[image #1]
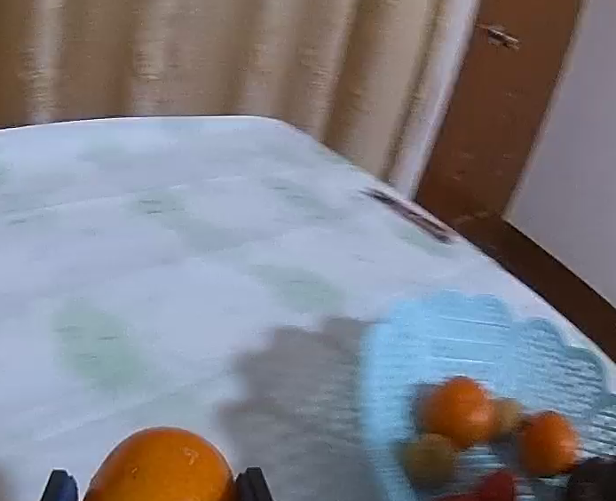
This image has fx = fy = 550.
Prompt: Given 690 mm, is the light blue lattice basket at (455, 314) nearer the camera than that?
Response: yes

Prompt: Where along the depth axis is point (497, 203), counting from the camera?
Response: About 2443 mm.

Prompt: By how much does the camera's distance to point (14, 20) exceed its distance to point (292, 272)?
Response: My estimate is 145 mm.

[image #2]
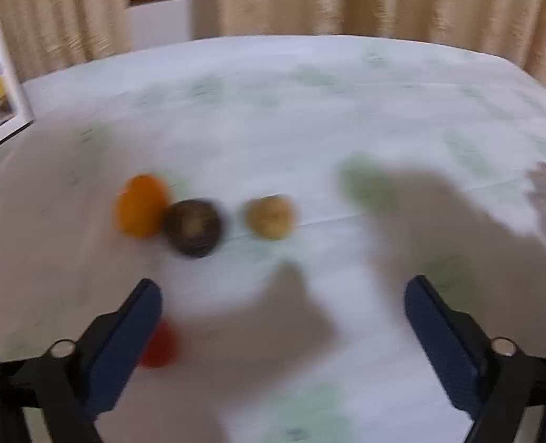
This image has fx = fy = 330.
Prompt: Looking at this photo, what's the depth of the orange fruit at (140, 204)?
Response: Around 188 mm.

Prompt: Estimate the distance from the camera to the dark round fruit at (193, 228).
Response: It's about 185 mm away.

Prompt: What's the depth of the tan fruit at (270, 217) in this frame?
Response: Somewhere near 194 mm.

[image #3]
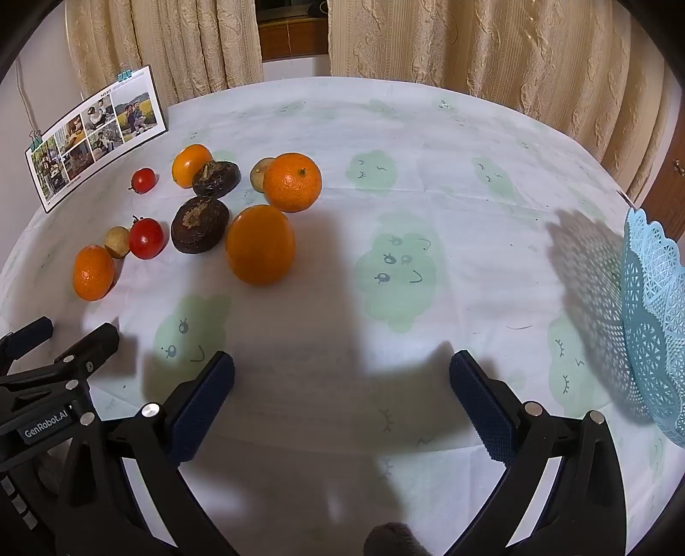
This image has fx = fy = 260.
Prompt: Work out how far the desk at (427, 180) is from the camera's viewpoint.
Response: The depth is 199 mm.

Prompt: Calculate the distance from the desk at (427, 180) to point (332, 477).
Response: Roughly 213 mm.

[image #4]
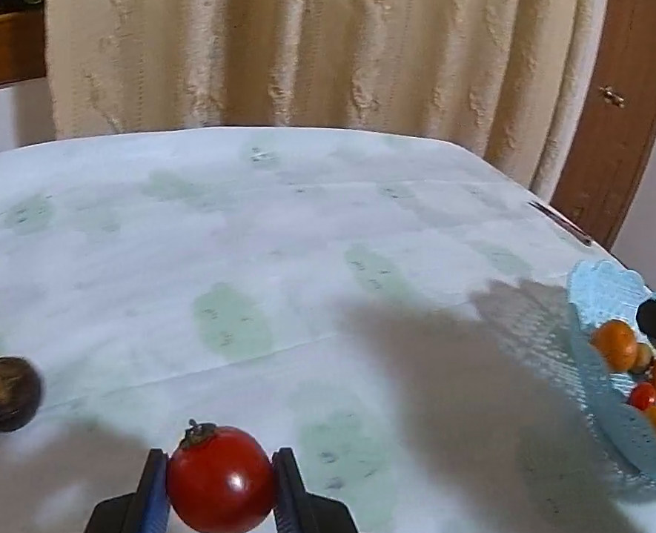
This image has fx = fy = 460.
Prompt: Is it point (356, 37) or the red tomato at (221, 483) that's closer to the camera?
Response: The red tomato at (221, 483), by the look of it.

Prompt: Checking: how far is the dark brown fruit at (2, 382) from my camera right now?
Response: About 160 mm.

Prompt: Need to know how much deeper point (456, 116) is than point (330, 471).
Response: It's 770 mm farther away.

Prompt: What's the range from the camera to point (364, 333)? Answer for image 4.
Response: About 278 mm.

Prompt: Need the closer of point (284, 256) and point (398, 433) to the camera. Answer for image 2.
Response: Point (398, 433) sits closer.

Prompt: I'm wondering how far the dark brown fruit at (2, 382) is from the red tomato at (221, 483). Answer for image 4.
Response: Estimated: 135 mm.

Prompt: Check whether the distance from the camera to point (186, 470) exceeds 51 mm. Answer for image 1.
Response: yes

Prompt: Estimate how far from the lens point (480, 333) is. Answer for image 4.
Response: Looks like 305 mm.

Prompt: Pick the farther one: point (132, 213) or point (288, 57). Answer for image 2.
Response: It's point (288, 57).

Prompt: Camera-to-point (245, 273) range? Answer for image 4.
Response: Estimated at 303 mm.

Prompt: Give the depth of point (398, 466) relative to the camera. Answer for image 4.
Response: Roughly 202 mm.

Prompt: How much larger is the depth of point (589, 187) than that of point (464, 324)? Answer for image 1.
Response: Close to 1946 mm.

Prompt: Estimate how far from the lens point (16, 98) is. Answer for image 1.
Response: It's 576 mm away.

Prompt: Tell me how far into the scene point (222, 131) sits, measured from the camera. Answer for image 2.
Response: Point (222, 131) sits about 283 mm away.

